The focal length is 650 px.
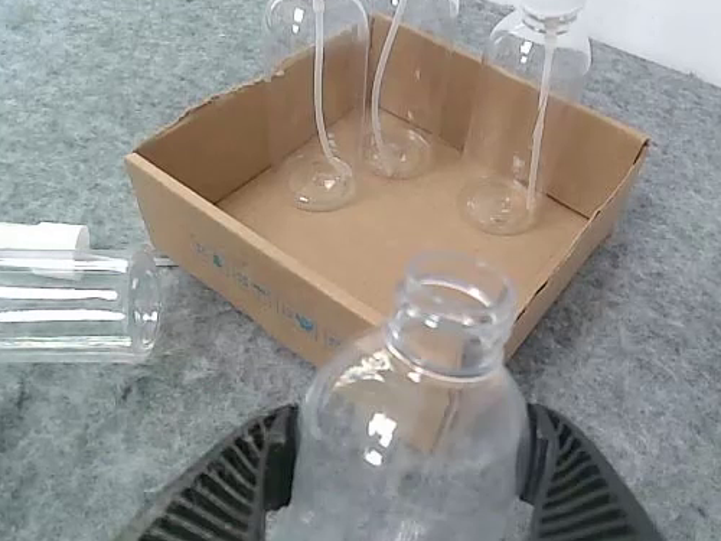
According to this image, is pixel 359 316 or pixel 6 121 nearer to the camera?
pixel 359 316

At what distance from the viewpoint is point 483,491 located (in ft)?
0.40

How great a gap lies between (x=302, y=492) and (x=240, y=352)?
14.1 centimetres

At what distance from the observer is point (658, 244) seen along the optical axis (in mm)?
311

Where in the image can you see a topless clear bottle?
(408, 421)

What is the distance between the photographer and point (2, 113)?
35.5 cm

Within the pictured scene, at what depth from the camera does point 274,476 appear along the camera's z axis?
4.61 inches

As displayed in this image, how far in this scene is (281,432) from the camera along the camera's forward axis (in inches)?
4.80

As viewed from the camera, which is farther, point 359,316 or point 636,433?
point 636,433

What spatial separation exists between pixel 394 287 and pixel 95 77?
0.22m

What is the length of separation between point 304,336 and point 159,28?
0.26 metres

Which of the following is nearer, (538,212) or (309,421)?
(309,421)

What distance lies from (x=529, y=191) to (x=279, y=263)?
0.458 feet

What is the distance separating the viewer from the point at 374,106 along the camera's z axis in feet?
1.00

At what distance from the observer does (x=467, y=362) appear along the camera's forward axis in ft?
0.39

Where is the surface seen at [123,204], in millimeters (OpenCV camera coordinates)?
(-111, -31, 316)

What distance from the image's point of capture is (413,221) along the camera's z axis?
313mm

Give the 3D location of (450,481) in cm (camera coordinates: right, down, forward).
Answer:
(1.7, 3.9, 11.9)
